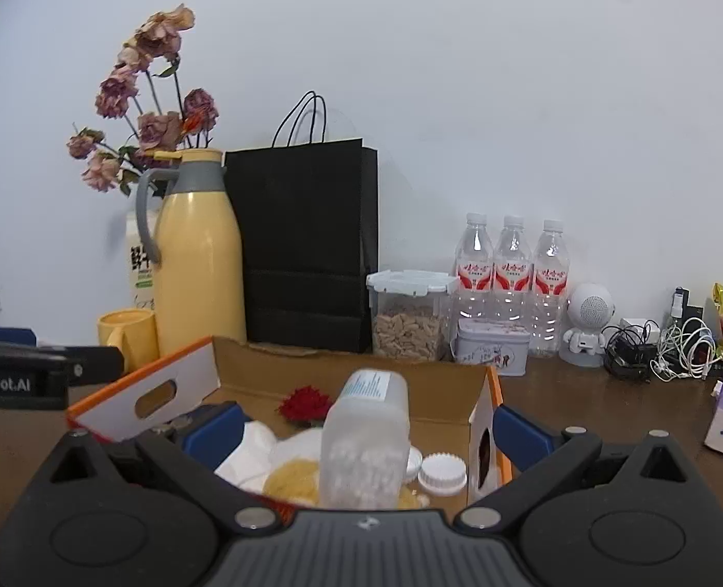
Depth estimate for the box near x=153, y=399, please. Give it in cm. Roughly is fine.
Close to 33 cm.

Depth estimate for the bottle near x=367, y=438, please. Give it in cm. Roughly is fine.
Close to 18 cm.

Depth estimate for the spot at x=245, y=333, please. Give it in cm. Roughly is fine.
Close to 57 cm.

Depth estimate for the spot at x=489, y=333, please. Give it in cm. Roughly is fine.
Close to 51 cm.

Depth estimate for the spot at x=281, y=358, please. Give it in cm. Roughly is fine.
Close to 42 cm.

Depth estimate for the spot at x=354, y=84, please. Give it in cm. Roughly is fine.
Close to 61 cm.

